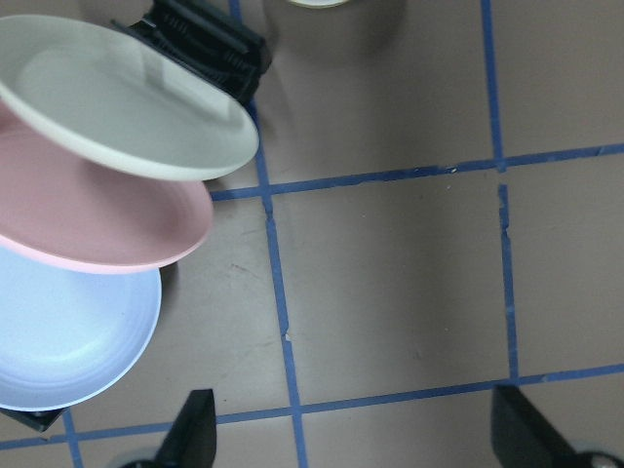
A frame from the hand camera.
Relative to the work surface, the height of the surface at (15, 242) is 17.7 centimetres.
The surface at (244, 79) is 2.3 centimetres above the work surface.
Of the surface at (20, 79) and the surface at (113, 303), the surface at (20, 79) is higher.
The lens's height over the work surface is 46.1 centimetres.
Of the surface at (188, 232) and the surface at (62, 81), the surface at (188, 232) is lower.
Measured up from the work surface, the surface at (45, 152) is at 9.5 centimetres.
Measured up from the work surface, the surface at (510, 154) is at 0.0 centimetres.
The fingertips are 31.2 centimetres off the work surface.
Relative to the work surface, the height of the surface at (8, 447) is 0.0 centimetres.
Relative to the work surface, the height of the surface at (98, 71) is 8.1 centimetres.
